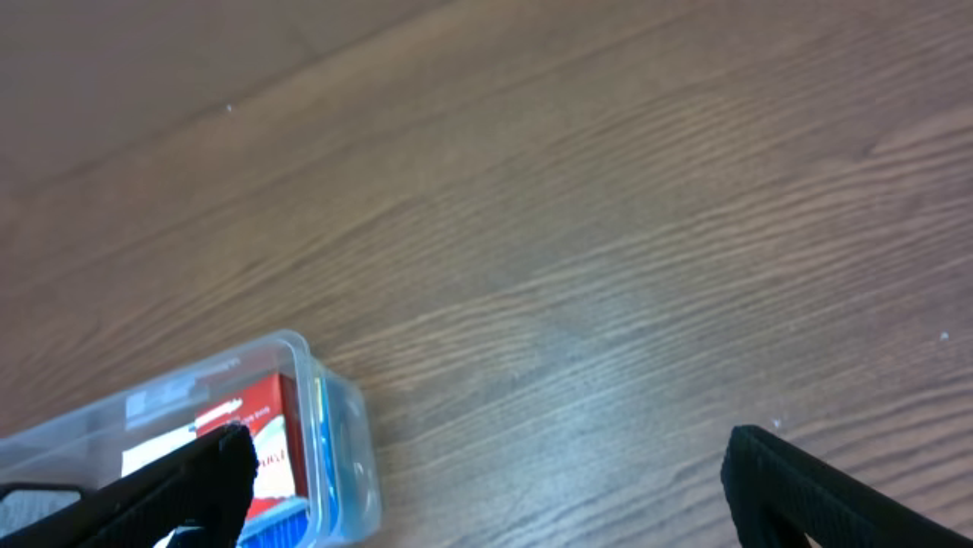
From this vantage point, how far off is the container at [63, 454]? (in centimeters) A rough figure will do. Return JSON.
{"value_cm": 37}
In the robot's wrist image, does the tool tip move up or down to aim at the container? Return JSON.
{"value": "down"}
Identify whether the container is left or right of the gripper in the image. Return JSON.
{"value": "left"}
